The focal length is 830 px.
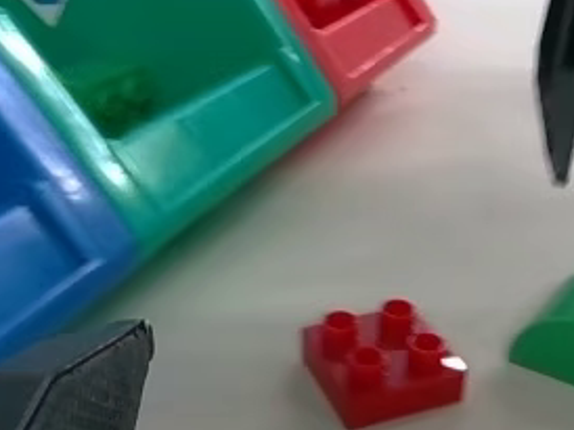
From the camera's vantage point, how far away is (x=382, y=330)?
0.200m

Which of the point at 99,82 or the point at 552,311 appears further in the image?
the point at 99,82

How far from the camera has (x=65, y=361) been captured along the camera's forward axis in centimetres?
8.1

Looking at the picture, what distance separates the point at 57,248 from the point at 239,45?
0.129 meters

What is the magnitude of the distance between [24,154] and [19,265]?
2.7 cm

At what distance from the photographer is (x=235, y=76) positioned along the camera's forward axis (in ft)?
0.869

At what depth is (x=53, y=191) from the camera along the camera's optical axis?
18.5cm

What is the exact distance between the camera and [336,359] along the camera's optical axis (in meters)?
0.196

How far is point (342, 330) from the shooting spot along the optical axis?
0.195 metres

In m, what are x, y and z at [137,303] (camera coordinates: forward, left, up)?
(0.234, 0.041, -0.025)

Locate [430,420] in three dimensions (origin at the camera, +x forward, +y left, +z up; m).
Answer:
(0.187, -0.033, -0.048)

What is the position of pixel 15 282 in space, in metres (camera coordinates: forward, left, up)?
(0.172, 0.054, -0.014)

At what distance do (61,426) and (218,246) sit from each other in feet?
0.630

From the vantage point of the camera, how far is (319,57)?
29.3 centimetres

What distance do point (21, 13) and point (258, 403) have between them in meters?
0.199

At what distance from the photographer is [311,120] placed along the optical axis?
278mm

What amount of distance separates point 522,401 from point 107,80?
7.15 inches

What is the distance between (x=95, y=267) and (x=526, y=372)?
10.8cm

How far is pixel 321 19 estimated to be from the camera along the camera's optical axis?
0.343 meters

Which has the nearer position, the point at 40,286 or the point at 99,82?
the point at 40,286
